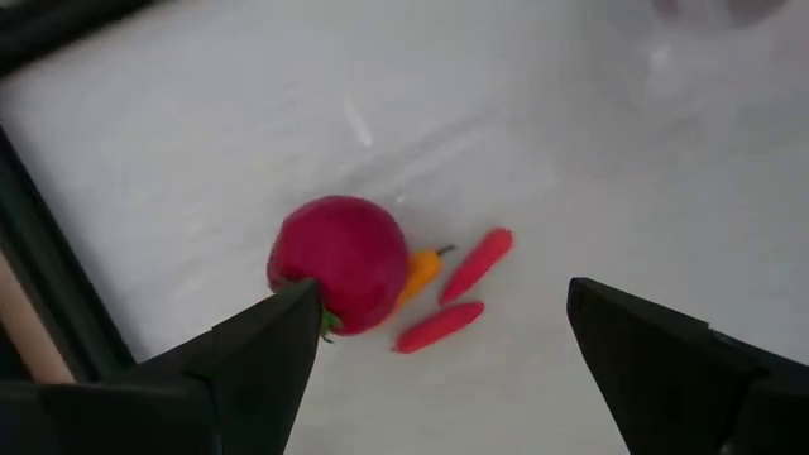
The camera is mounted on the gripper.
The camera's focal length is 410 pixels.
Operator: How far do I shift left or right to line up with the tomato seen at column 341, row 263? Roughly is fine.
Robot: For the tomato seen at column 341, row 263: 4 centimetres to the left.
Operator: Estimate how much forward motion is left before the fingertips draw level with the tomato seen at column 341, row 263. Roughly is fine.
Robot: Approximately 6 centimetres.
